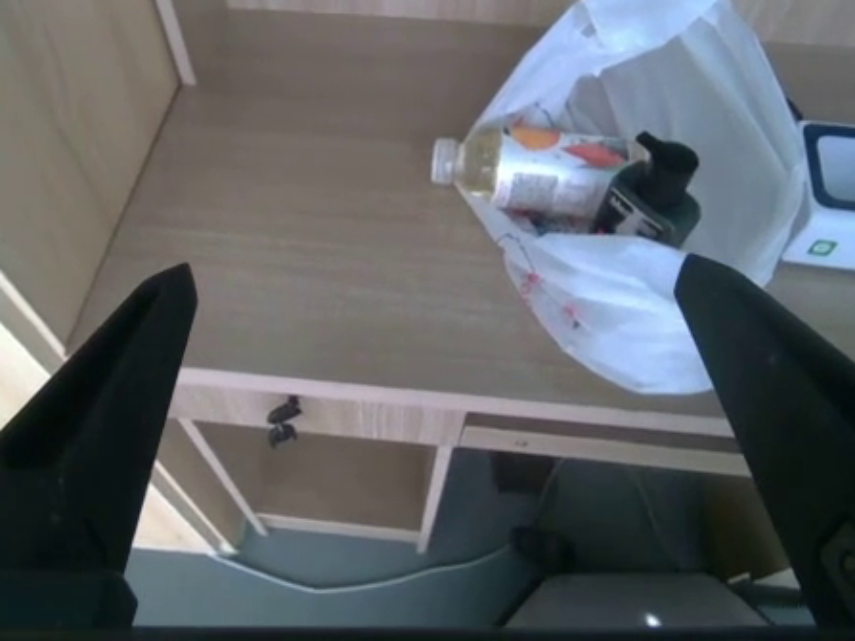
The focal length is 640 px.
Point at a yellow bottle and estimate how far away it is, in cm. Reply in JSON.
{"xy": [542, 171], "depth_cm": 53.3}
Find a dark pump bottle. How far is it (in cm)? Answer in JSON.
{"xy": [649, 209], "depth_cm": 45.4}
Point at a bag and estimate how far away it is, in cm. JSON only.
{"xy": [649, 64], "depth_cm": 59.2}
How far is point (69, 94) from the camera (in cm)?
48.0
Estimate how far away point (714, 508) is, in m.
1.106
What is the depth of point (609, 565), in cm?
109.1
